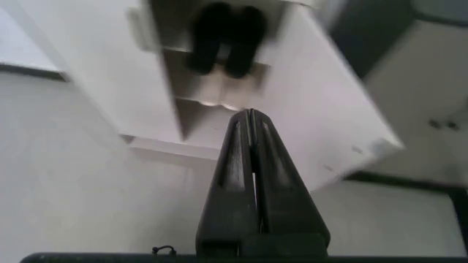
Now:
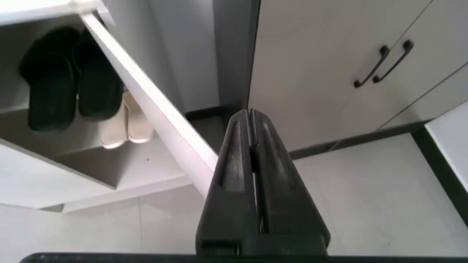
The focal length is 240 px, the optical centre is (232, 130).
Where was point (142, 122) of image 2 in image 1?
[238, 94]
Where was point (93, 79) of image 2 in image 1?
[238, 47]
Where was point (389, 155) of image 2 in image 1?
[423, 207]
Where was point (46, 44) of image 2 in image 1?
[213, 12]
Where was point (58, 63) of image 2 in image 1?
[218, 28]
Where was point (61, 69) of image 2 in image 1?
[219, 33]
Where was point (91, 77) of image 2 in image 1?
[237, 45]
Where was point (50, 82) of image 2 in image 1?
[208, 39]
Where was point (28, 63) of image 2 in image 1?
[200, 21]
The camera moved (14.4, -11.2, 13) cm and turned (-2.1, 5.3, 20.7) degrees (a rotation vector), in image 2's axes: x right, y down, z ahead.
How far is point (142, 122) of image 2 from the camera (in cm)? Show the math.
In image 1: (238, 94)
Lens distortion: small
Corrected for the turn = (238, 94) rotated by (2.1, -5.3, -20.7) degrees = (201, 89)
Disparity in x = 201 - 142 = 59 px
Pixels from centre = 201 - 232 = -31 px
Depth = (focal length * move right - pixels from centre * move ahead) / disparity = (240 * 14.4 - (-31) * 13) / 59 = (3456 - (-403)) / 59 = 3859 / 59 = 65.4 cm
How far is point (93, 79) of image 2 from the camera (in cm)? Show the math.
In image 1: (238, 47)
Lens distortion: small
Corrected for the turn = (238, 47) rotated by (2.1, -5.3, -20.7) degrees = (184, 44)
Disparity in x = 184 - 93 = 91 px
Pixels from centre = 184 - 232 = -48 px
Depth = (focal length * move right - pixels from centre * move ahead) / disparity = (240 * 14.4 - (-48) * 13) / 91 = (3456 - (-624)) / 91 = 4080 / 91 = 44.8 cm
